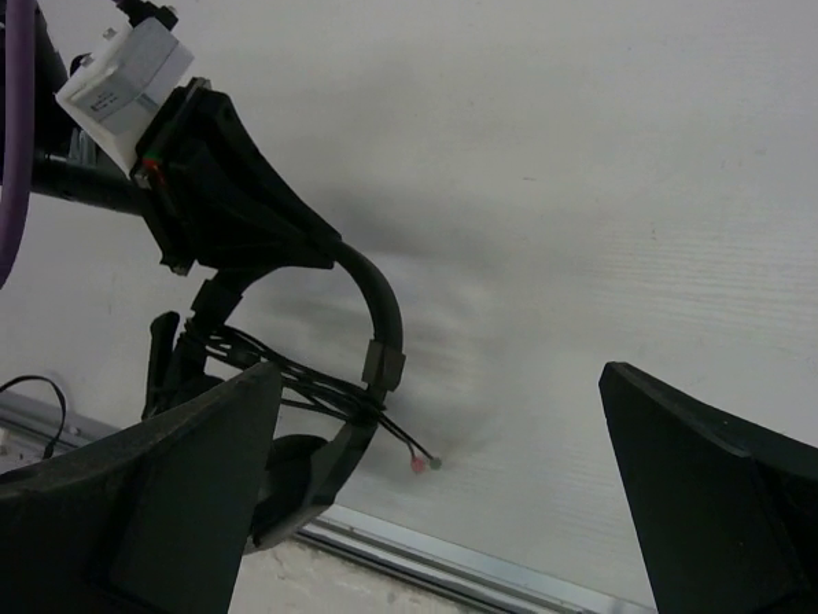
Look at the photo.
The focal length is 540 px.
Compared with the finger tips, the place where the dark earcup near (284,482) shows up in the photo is lower.
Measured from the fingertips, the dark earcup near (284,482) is 19.2 cm away.
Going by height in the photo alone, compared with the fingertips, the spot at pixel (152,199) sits higher.
